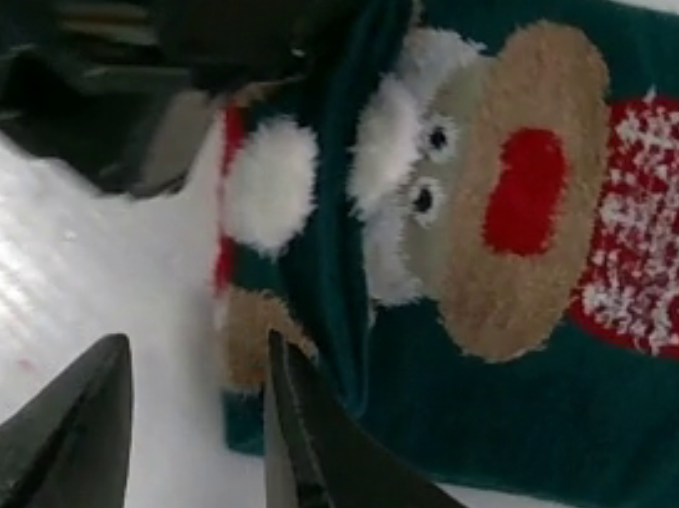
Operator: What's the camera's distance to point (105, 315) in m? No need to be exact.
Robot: By my estimate, point (105, 315) is 0.17 m from the camera.
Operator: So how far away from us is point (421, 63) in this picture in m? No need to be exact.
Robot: In this image, the depth of point (421, 63) is roughly 0.17 m.
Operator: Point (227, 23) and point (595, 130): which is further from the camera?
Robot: Checking point (227, 23) against point (595, 130), the farther from the camera turns out to be point (595, 130).
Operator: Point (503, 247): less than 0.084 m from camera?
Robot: no
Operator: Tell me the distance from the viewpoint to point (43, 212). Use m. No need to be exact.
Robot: The camera is separated from point (43, 212) by 0.17 m.
